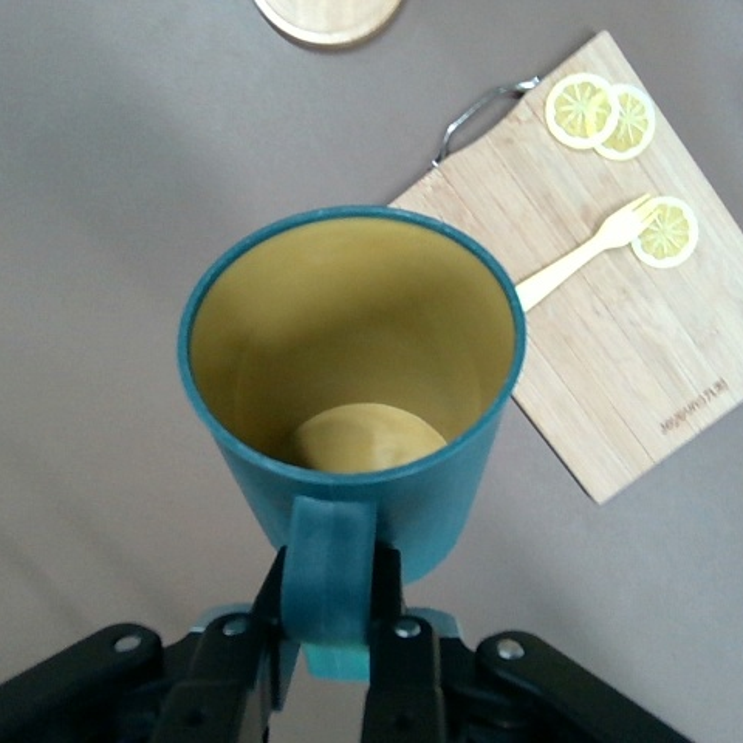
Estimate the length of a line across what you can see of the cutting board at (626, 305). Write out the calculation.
Actual size ≈ 32.6 cm
Edges: (497, 126), (712, 424)
Apparent size = √((712 - 497)² + (424 - 126)²) = 367 px
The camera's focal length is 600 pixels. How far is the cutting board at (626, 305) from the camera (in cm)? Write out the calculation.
Distance from the camera = focal length × actual size / apparent size = 600 × 32.6 / 367 = 53.3 cm
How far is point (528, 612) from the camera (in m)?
0.580
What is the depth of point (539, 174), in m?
0.500
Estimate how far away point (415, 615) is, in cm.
12.4
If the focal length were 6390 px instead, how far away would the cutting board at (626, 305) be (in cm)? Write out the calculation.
Distance from the camera = focal length × actual size / apparent size = 6390 × 32.6 / 367 = 567.6 cm
